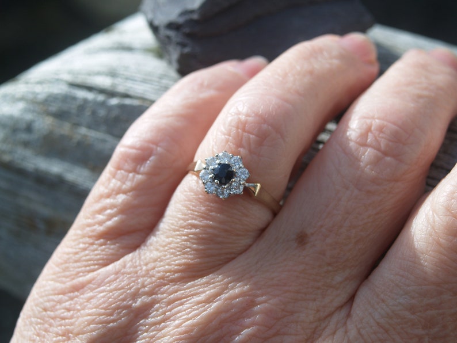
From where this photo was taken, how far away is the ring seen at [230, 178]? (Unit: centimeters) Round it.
14

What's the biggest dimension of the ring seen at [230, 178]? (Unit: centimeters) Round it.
2

